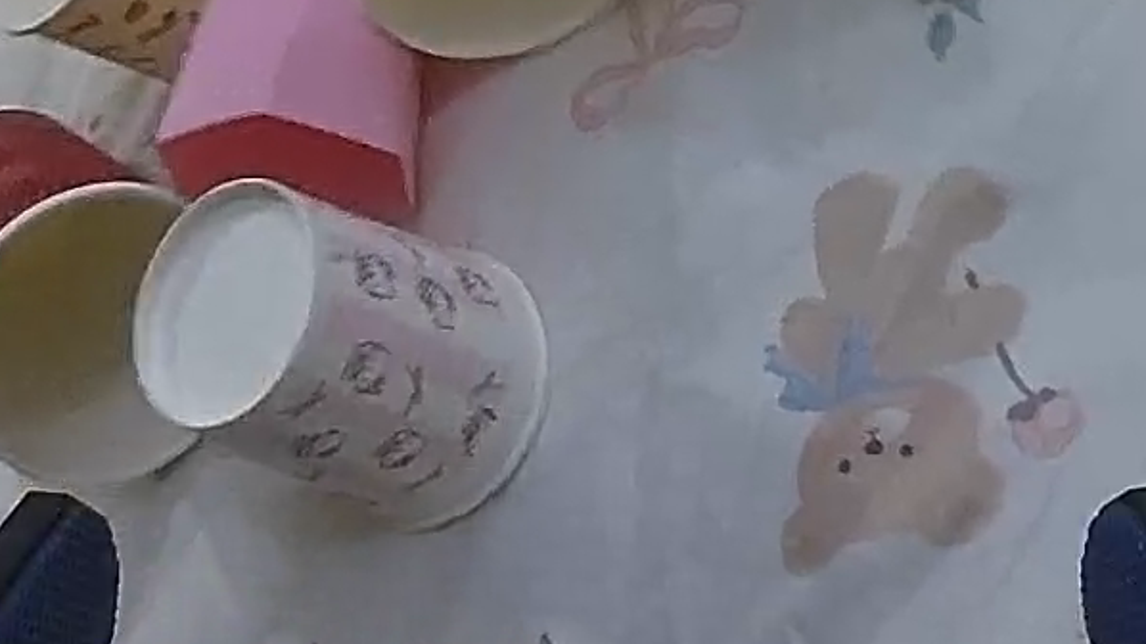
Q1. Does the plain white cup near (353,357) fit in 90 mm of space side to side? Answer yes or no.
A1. Yes

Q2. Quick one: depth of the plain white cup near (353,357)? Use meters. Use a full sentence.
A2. The estimated depth of the plain white cup near (353,357) from the camera is 0.220 m.

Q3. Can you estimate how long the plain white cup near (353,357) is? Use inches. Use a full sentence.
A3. The estimated length of the plain white cup near (353,357) is 3.6 in.

